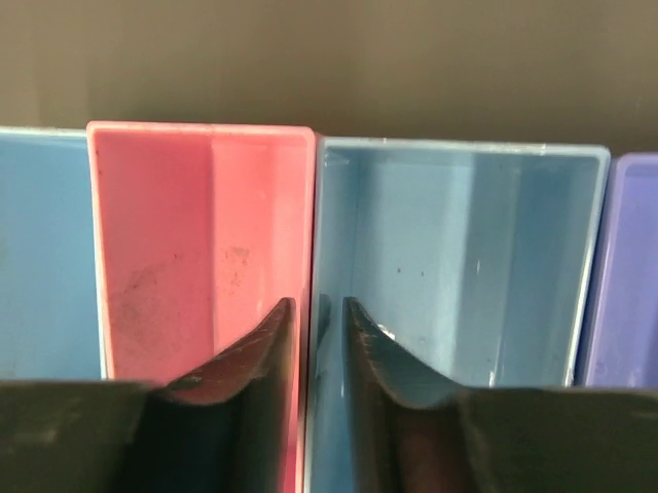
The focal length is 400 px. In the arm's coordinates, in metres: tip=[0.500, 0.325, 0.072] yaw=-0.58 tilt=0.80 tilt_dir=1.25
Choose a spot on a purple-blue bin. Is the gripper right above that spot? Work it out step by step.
Purple-blue bin: pixel (618, 354)
Spot straight below the gripper: (318, 304)
Error right in the picture ≈ 0.117 m
Error up in the picture ≈ -0.023 m
Picture right, in the arm's axes = (cos(yaw), sin(yaw)) = (cos(-0.58), sin(-0.58)) = (0.836, -0.548)
Picture up, in the arm's axes = (-sin(yaw), cos(yaw)) = (0.548, 0.836)
Move = error right × picture right + error up × picture up = 0.117 × (0.836, -0.548) + (-0.023) × (0.548, 0.836) = (0.085, -0.083) m
Goal = tip + move = (0.500, 0.325) + (0.085, -0.083) = (0.585, 0.242) m
Length of the move = √(0.085² + (-0.083)²) = 0.119 m
Lined up (within 0.02 m)? 0.119 ≥ 0.02, so no
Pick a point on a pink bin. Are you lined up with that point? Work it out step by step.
Pink bin: pixel (204, 205)
Spot straight below the gripper: (318, 304)
Error right in the picture ≈ -0.065 m
Error up in the picture ≈ 0.037 m
Picture right, in the arm's axes = (cos(yaw), sin(yaw)) = (cos(-0.58), sin(-0.58)) = (0.836, -0.548)
Picture up, in the arm's axes = (-sin(yaw), cos(yaw)) = (0.548, 0.836)
Move = error right × picture right + error up × picture up = -0.065 × (0.836, -0.548) + 0.037 × (0.548, 0.836) = (-0.034, 0.067) m
Goal = tip + move = (0.500, 0.325) + (-0.034, 0.067) = (0.466, 0.392) m
Length of the move = √((-0.034)² + 0.067²) = 0.075 m
Lined up (within 0.02 m)? 0.075 ≥ 0.02, so no
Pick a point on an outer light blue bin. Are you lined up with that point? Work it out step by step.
Outer light blue bin: pixel (460, 241)
Spot straight below the gripper: (318, 304)
Error right in the picture ≈ 0.051 m
Error up in the picture ≈ 0.022 m
Picture right, in the arm's axes = (cos(yaw), sin(yaw)) = (cos(-0.58), sin(-0.58)) = (0.836, -0.548)
Picture up, in the arm's axes = (-sin(yaw), cos(yaw)) = (0.548, 0.836)
Move = error right × picture right + error up × picture up = 0.051 × (0.836, -0.548) + 0.022 × (0.548, 0.836) = (0.055, -0.010) m
Goal = tip + move = (0.500, 0.325) + (0.055, -0.010) = (0.555, 0.315) m
Length of the move = √(0.055² + (-0.010)²) = 0.056 m
Lined up (within 0.02 m)? 0.056 ≥ 0.02, so no
